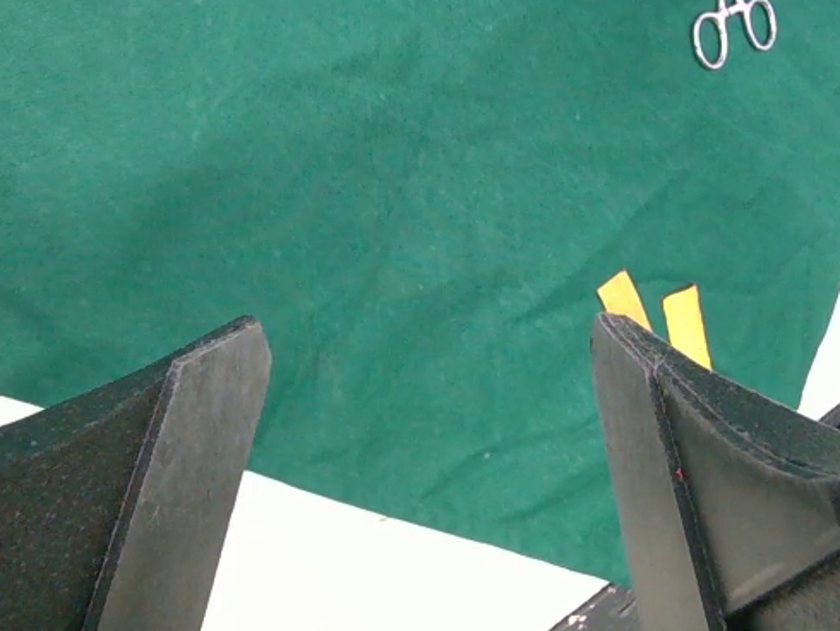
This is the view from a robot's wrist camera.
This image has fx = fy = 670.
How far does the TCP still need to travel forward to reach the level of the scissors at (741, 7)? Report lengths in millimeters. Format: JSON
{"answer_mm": 241}
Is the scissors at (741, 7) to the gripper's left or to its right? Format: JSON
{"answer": "right"}
